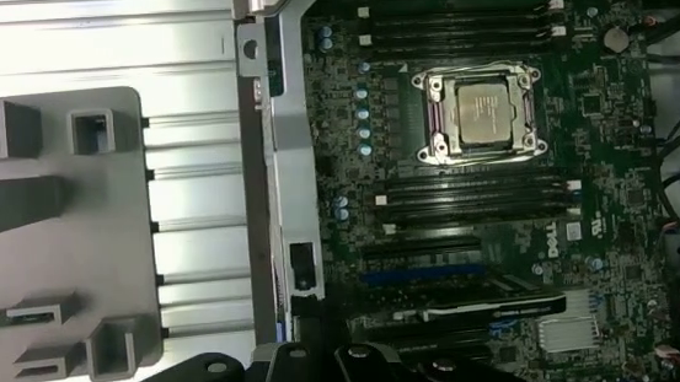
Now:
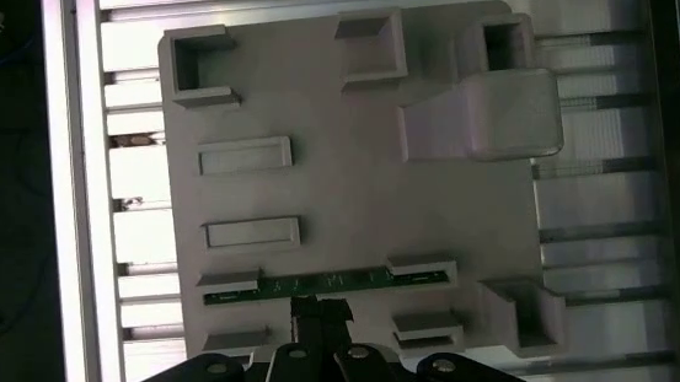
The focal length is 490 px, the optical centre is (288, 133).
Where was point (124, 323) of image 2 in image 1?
out of view
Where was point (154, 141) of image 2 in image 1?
out of view
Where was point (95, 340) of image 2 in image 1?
out of view
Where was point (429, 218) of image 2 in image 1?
[61, 266]
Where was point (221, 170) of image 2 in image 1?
out of view
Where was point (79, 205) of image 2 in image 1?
out of view
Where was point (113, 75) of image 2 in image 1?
out of view
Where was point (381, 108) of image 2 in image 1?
[22, 176]
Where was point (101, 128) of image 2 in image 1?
out of view
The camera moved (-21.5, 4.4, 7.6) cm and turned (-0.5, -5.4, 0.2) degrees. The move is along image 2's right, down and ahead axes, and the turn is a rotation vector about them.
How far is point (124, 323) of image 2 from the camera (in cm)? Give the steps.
Same point in image 1: out of view, so can't triangulate
Depth ≈ 30.1 cm
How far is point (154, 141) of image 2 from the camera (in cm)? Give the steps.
Same point in image 1: out of view, so can't triangulate
Depth ≈ 30.4 cm
